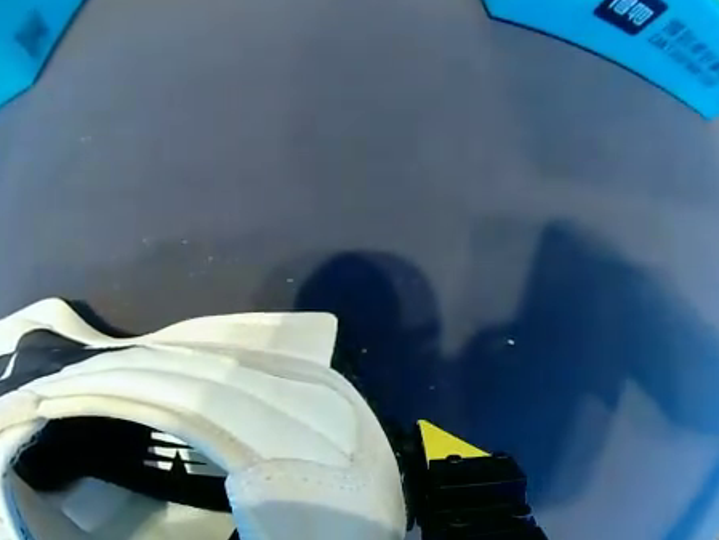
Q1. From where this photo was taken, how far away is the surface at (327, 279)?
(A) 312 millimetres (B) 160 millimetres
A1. B

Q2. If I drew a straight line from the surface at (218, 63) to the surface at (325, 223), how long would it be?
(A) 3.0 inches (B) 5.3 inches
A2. B

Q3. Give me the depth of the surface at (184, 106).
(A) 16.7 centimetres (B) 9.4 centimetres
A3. A

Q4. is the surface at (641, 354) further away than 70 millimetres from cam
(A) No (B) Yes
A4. B

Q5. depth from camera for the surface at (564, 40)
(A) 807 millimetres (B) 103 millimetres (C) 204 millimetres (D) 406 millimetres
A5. C

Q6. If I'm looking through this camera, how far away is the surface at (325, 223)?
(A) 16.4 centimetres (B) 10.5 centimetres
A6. A

